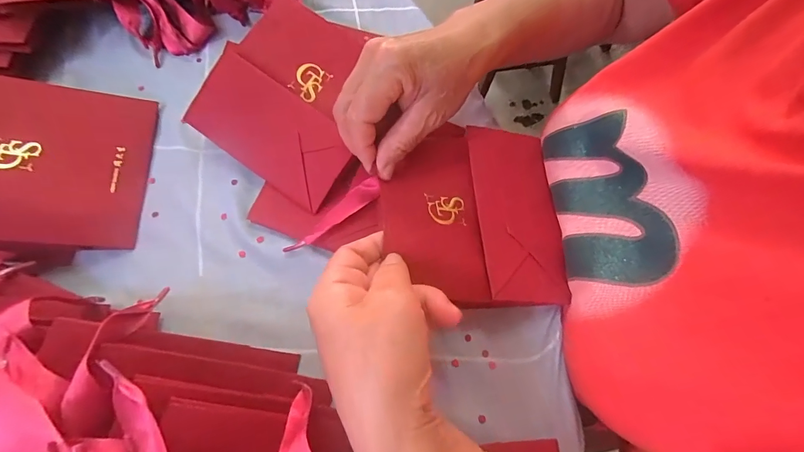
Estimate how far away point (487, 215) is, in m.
0.263
